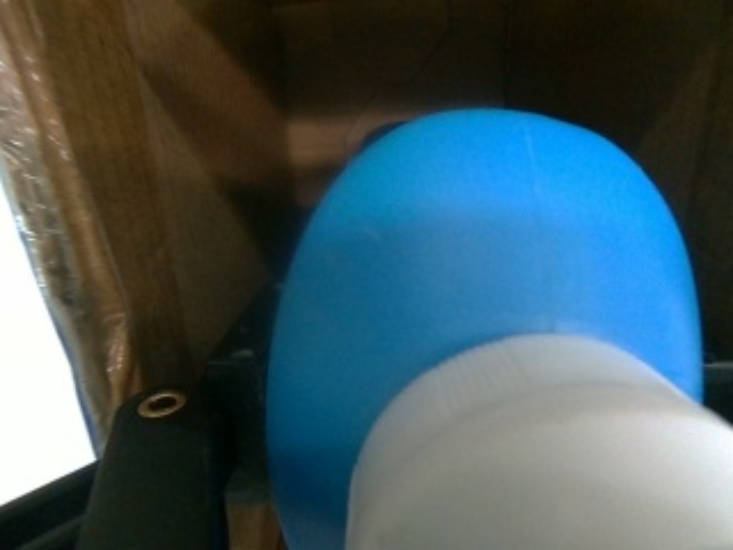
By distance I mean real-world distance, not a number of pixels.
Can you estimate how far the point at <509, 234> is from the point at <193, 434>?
Roughly 2.0 in.
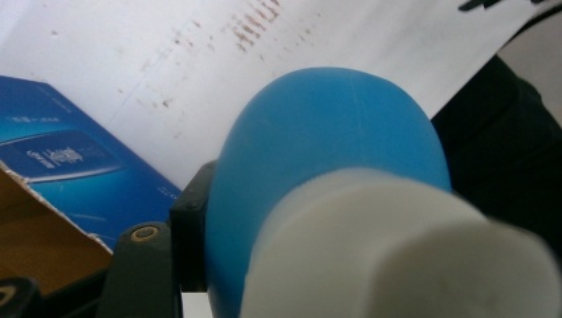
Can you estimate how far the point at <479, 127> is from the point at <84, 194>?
Roughly 19.9 in.
